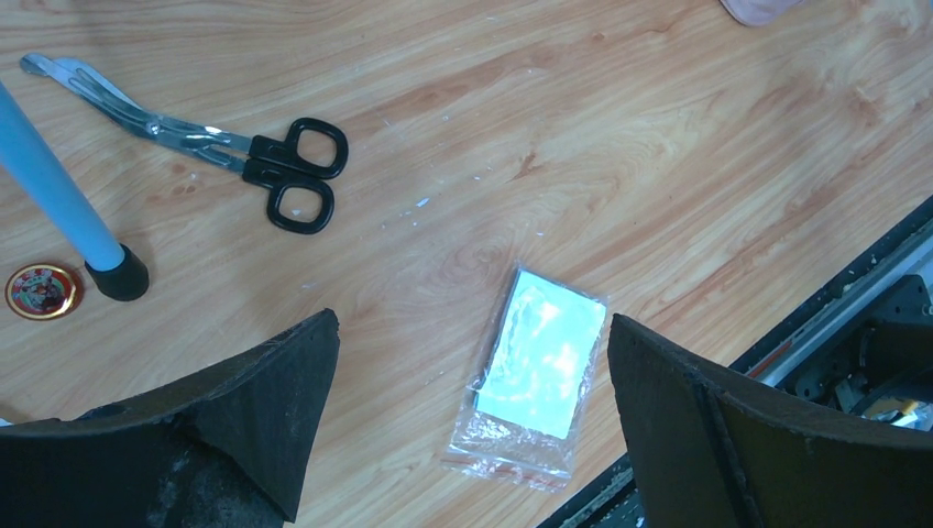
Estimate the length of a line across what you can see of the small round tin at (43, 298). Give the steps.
Physical size ~ 2.5 cm
Edge pixels: (43, 263), (43, 319)
Apparent size = 319 - 263 = 56 px
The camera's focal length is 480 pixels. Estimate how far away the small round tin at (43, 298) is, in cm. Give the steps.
Distance = focal length * physical size / apparent size = 480 * 2.5 / 56 = 21.4 cm
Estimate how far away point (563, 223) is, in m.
0.313
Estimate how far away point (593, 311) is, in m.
0.306
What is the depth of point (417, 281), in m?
0.276
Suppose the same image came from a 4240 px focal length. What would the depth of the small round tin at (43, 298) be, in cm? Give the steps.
Distance = focal length * physical size / apparent size = 4240 * 2.5 / 56 = 189.3 cm
